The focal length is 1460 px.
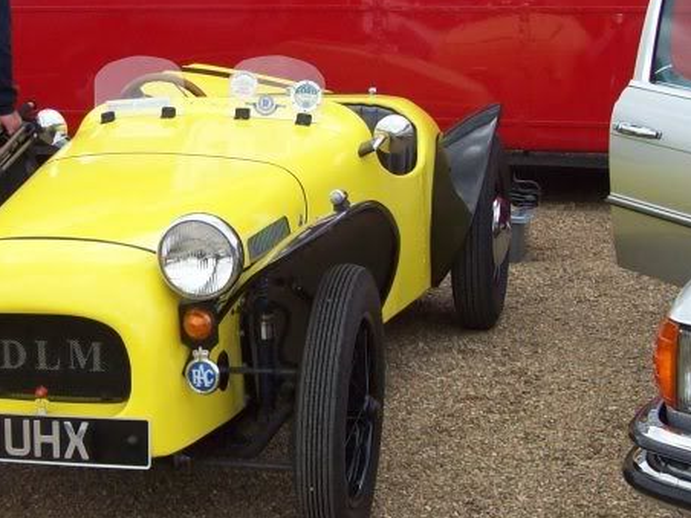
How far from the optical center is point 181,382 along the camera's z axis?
369cm

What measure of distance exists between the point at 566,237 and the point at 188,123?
10.8 ft

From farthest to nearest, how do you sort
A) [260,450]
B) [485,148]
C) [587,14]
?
[587,14], [485,148], [260,450]

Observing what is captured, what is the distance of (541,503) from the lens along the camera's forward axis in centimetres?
439

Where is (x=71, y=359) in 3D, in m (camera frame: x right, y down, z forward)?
(-0.70, 0.26, 3.71)

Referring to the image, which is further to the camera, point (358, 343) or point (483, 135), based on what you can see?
point (483, 135)

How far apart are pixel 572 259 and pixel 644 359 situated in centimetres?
159

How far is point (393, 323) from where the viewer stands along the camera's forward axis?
20.4 feet

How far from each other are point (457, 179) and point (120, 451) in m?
2.53

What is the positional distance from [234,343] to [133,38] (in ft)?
16.2

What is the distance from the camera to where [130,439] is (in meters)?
3.60

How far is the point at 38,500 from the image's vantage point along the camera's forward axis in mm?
4340

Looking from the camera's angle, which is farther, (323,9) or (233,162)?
(323,9)

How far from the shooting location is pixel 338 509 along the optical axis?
3813mm

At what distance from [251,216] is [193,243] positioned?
1.71 feet

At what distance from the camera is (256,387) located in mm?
3980

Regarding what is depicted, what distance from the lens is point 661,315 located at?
20.7ft

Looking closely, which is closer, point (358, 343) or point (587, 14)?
point (358, 343)

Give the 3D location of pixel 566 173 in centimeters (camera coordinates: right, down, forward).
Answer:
(138, -54, 938)

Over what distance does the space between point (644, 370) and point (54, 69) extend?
4485 millimetres

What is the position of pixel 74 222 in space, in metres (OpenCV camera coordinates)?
(-0.73, -0.10, 3.90)

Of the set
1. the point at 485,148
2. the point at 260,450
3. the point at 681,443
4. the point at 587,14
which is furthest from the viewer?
the point at 587,14

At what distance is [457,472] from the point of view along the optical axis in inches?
181
